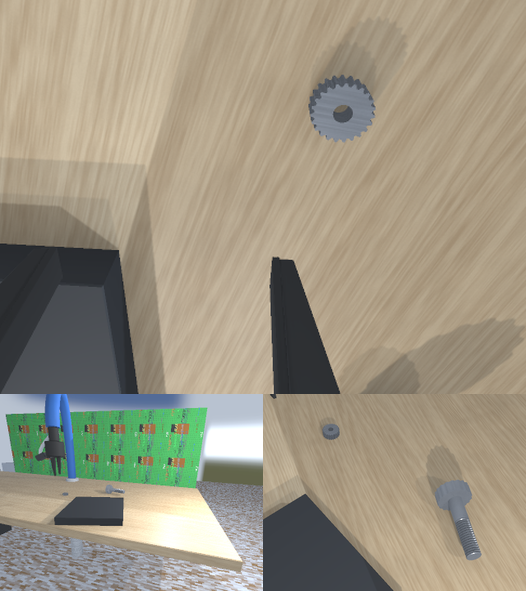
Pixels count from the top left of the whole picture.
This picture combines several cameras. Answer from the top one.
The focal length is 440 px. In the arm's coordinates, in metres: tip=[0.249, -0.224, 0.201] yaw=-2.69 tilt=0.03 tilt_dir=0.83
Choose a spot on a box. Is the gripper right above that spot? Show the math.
Box: at (64, 340)
Going straight down, the gripper lands at: (219, 80)
Error right in the picture ≈ -0.077 m
Error up in the picture ≈ -0.138 m
Picture right, in the arm's axes = (cos(yaw), sin(yaw)) = (cos(-2.69), sin(-2.69)) = (-0.900, -0.436)
Picture up, in the arm's axes = (-sin(yaw), cos(yaw)) = (0.436, -0.900)
Move = error right × picture right + error up × picture up = -0.077 × (-0.900, -0.436) + (-0.138) × (0.436, -0.900) = (0.009, 0.158) m
Target = tip + move = (0.249, -0.224) + (0.009, 0.158) = (0.258, -0.066) m
Distance to move = √(0.009² + 0.158²) = 0.158 m
Lined up (within 0.02 m)? 0.158 ≥ 0.02, so no
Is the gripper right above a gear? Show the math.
Gear: at (346, 118)
Going straight down, the gripper lands at: (219, 80)
Error right in the picture ≈ 0.054 m
Error up in the picture ≈ -0.011 m
Picture right, in the arm's axes = (cos(yaw), sin(yaw)) = (cos(-2.69), sin(-2.69)) = (-0.900, -0.436)
Picture up, in the arm's axes = (-sin(yaw), cos(yaw)) = (0.436, -0.900)
Move = error right × picture right + error up × picture up = 0.054 × (-0.900, -0.436) + (-0.011) × (0.436, -0.900) = (-0.053, -0.014) m
Target = tip + move = (0.249, -0.224) + (-0.053, -0.014) = (0.196, -0.238) m
Distance to move = √((-0.053)² + (-0.014)²) = 0.055 m
Lined up (within 0.02 m)? 0.055 ≥ 0.02, so no
